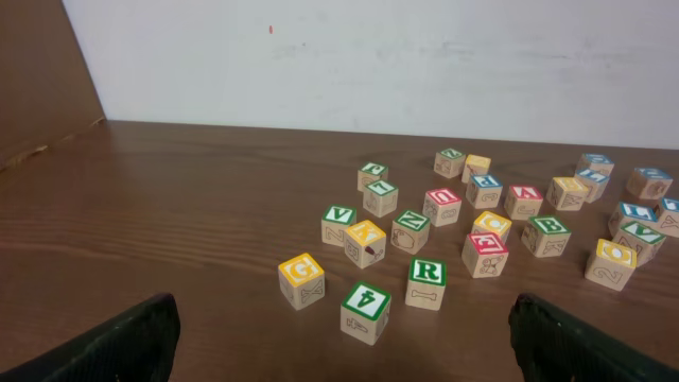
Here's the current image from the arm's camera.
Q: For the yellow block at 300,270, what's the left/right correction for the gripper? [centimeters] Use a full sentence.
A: The left/right gap between the gripper fingers and the yellow block at 300,270 measures 3.4 cm to the left.
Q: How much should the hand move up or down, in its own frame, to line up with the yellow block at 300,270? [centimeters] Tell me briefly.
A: Move the gripper 11.6 cm down.
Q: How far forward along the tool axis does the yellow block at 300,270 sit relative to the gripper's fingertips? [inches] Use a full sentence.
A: Measured along the approach axis, the fingertips are short of the yellow block at 300,270 by 6.4 in.
